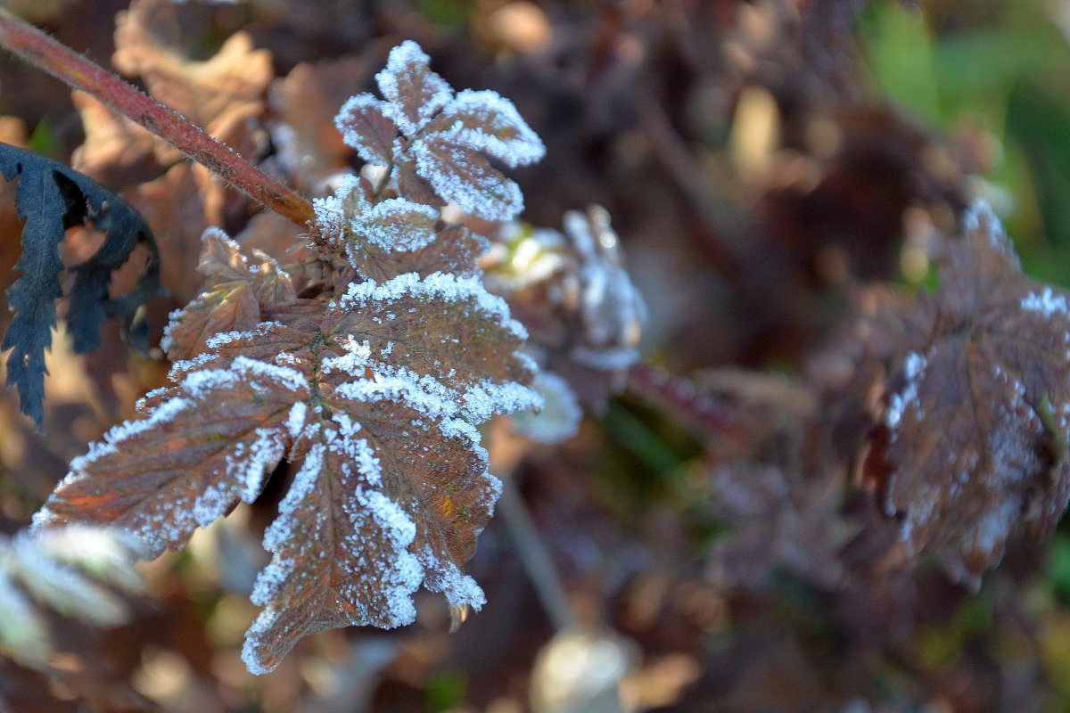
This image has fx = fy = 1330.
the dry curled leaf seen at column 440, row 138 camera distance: 16.6 cm
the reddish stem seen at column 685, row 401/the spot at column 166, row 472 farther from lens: The reddish stem seen at column 685, row 401
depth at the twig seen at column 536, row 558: 26.1 cm
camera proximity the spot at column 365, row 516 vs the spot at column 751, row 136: The spot at column 365, row 516
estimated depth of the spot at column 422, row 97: 16.7 cm
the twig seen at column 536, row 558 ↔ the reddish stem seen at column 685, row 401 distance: 4.8 cm
